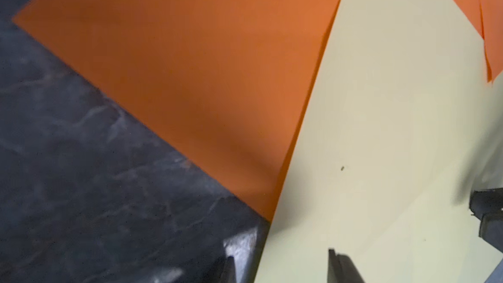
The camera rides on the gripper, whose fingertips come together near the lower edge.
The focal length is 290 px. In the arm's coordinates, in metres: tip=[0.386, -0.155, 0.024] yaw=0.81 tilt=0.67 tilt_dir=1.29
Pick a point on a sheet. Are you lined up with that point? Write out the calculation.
Sheet: at (412, 132)
Spot straight below the gripper: (258, 257)
Error right in the picture ≈ 0.090 m
Error up in the picture ≈ 0.030 m
Picture right, in the arm's axes = (cos(yaw), sin(yaw)) = (cos(0.81), sin(0.81)) = (0.689, 0.724)
Picture up, in the arm's axes = (-sin(yaw), cos(yaw)) = (-0.724, 0.689)
Move = error right × picture right + error up × picture up = 0.090 × (0.689, 0.724) + 0.030 × (-0.724, 0.689) = (0.040, 0.086) m
Target = tip + move = (0.386, -0.155) + (0.040, 0.086) = (0.426, -0.069) m
Length of the move = √(0.040² + 0.086²) = 0.095 m
Lined up (within 0.02 m)? 0.095 ≥ 0.02, so no
